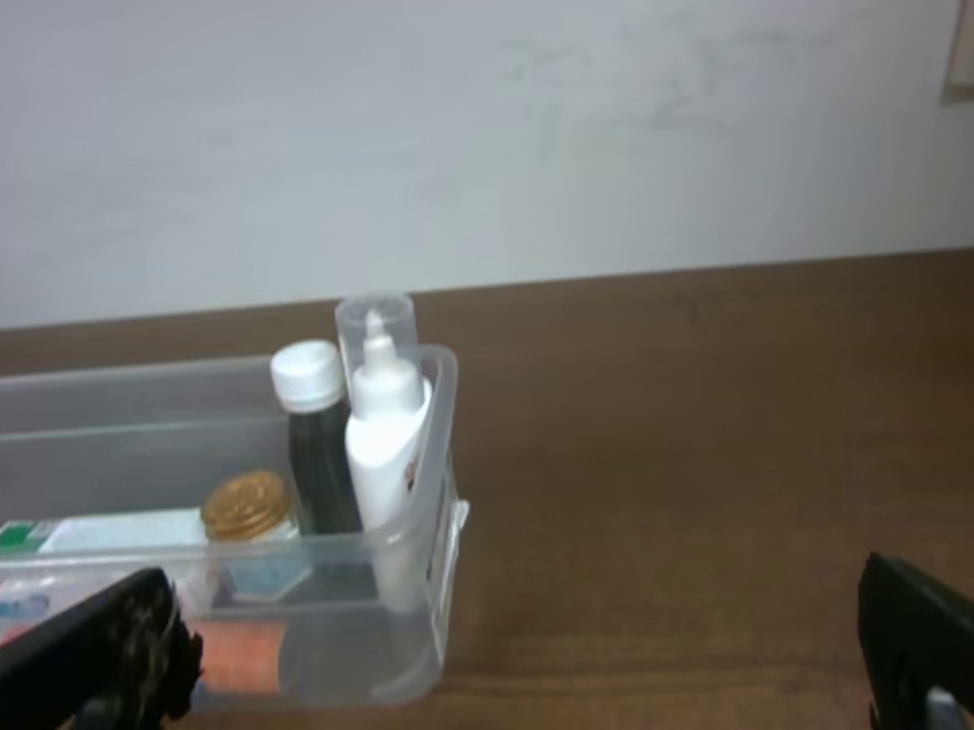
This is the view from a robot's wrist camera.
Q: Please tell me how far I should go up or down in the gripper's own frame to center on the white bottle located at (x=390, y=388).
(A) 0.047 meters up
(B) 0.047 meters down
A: B
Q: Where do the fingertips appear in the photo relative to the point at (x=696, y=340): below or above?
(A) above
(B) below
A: B
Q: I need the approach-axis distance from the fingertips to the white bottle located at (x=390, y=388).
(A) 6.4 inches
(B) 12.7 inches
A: A
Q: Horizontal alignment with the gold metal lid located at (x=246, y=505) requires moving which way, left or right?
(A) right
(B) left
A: B
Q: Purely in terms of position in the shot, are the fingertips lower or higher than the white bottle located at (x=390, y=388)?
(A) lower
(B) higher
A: A
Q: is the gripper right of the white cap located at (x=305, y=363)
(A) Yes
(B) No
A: A
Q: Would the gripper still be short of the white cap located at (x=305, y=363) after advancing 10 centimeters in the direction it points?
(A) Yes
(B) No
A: A
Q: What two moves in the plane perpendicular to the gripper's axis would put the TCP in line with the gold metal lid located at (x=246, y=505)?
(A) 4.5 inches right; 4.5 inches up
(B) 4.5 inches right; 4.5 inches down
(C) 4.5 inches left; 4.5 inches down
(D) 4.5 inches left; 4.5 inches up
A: C
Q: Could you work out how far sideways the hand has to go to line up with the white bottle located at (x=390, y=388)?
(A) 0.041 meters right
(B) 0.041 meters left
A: B
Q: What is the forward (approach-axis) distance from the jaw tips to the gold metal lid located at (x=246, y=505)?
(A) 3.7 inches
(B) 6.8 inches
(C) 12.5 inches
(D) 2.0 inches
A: B
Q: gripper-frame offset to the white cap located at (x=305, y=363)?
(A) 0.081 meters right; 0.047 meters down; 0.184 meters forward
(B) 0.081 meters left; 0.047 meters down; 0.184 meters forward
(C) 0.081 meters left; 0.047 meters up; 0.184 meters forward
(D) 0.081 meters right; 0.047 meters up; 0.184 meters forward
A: B
